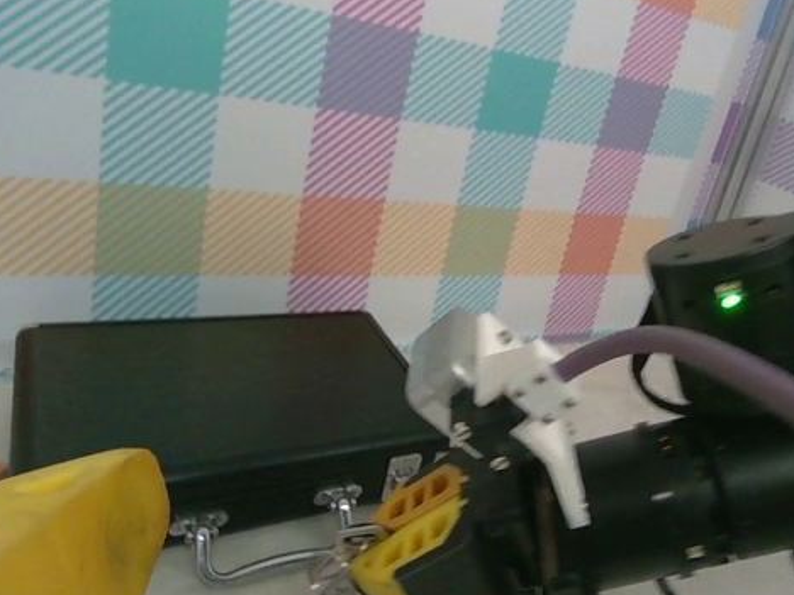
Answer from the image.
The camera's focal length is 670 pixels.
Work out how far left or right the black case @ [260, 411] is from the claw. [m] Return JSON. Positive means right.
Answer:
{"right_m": -0.172}
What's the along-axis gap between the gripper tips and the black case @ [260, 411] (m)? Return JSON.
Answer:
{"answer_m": 0.315}
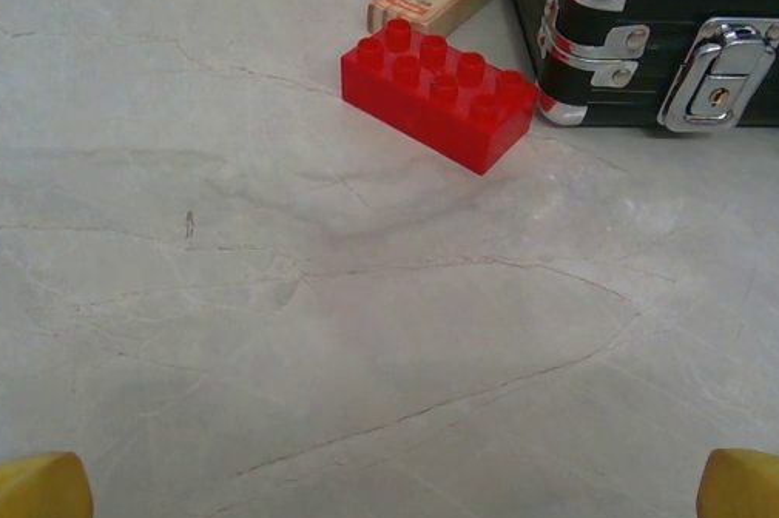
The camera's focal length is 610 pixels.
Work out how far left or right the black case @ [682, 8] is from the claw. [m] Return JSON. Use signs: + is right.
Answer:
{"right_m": 0.086}
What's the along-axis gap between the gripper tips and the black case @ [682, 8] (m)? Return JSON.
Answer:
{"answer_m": 0.121}
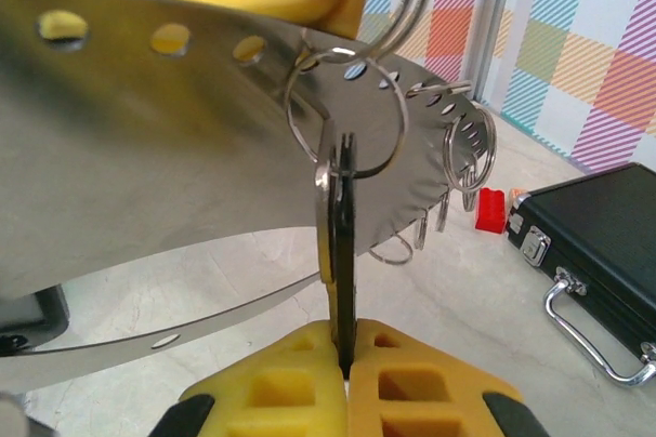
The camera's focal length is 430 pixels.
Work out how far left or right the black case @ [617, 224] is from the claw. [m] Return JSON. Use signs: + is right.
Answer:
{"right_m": 0.282}
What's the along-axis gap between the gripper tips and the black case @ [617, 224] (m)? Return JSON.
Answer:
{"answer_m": 0.305}
